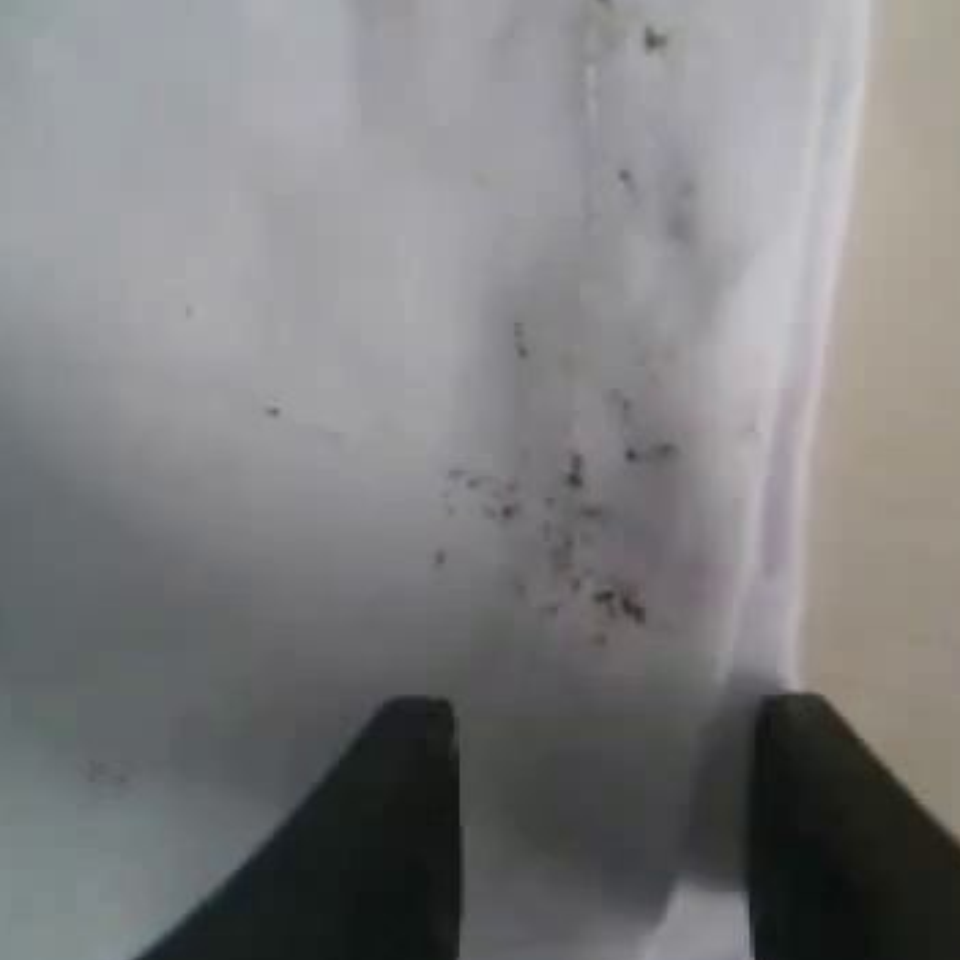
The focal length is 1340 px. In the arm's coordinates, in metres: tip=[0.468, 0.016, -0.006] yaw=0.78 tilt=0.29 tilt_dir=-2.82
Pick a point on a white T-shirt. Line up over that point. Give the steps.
White T-shirt: at (277, 313)
Going straight down, the gripper lands at: (643, 740)
Error right in the picture: about -0.041 m
Error up in the picture: about 0.039 m
Picture right, in the arm's axes = (cos(yaw), sin(yaw)) = (cos(0.78), sin(0.78)) = (0.711, 0.703)
Picture up, in the arm's axes = (-sin(yaw), cos(yaw)) = (-0.703, 0.711)
Move = error right * picture right + error up * picture up = -0.041 * (0.711, 0.703) + 0.039 * (-0.703, 0.711) = (-0.057, -0.001) m
New position = tip + move = (0.468, 0.016) + (-0.057, -0.001) = (0.411, 0.015) m
Distance to move = sqrt((-0.057)^2 + (-0.001)^2) = 0.057 m
Lined up to begin with (within 0.02 m)? 0.057 >= 0.02, so no
